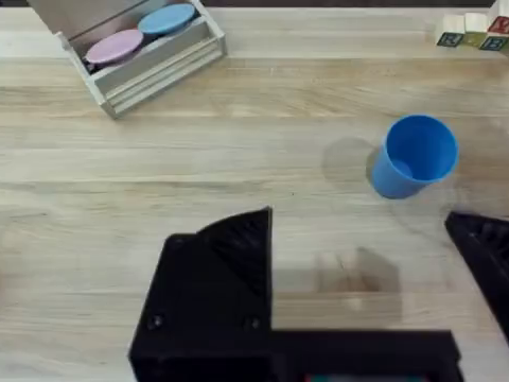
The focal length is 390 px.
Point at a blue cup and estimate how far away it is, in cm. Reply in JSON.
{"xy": [416, 157], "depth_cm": 47.5}
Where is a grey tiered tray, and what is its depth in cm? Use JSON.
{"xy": [139, 48], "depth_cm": 56.2}
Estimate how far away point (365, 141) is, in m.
0.513
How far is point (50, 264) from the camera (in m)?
0.497
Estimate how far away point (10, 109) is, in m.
0.558
